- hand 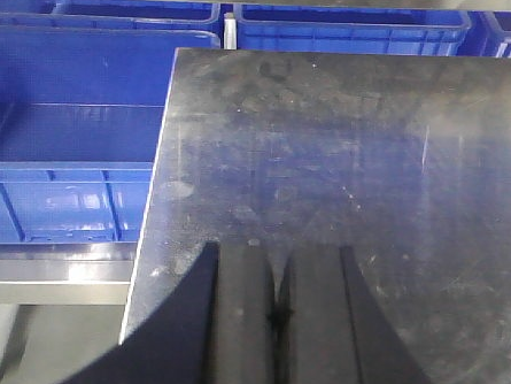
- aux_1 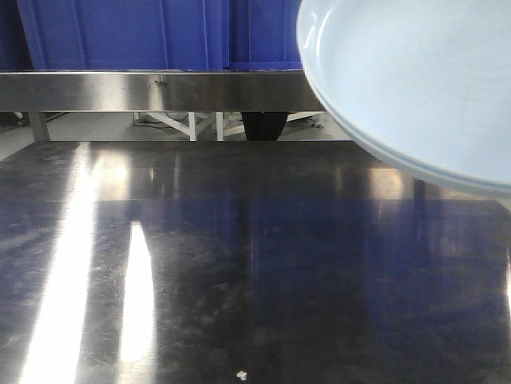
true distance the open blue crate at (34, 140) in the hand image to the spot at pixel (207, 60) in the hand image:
62.6 cm
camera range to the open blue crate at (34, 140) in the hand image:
99.7 cm
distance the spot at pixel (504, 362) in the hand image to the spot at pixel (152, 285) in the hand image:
19.1 cm
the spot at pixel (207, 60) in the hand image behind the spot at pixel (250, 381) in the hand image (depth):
39.1 cm
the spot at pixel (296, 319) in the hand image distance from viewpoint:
9.4 cm
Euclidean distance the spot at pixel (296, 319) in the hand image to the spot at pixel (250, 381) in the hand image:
1.4 cm
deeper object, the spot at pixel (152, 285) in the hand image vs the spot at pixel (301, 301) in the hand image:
the spot at pixel (152, 285) in the hand image
